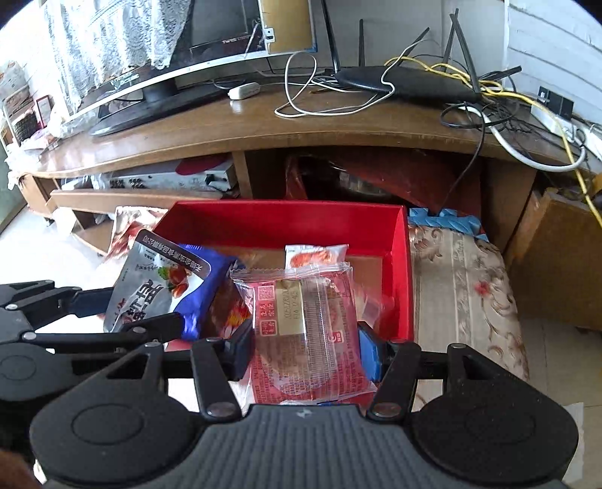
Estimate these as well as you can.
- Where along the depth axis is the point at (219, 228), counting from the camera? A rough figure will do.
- 34 centimetres
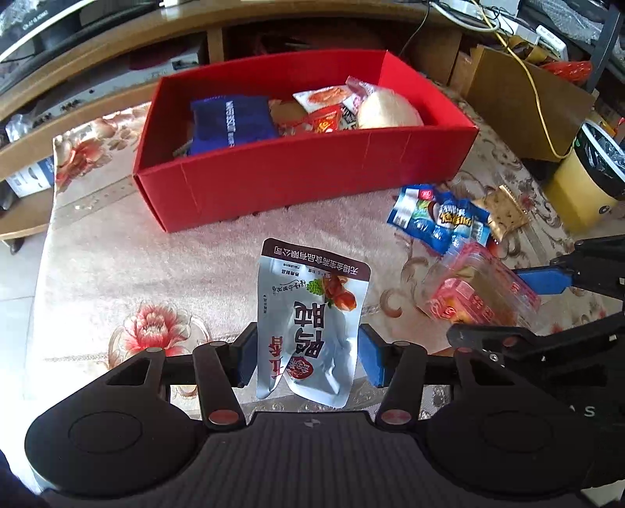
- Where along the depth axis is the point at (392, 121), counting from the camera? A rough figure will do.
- 23 centimetres
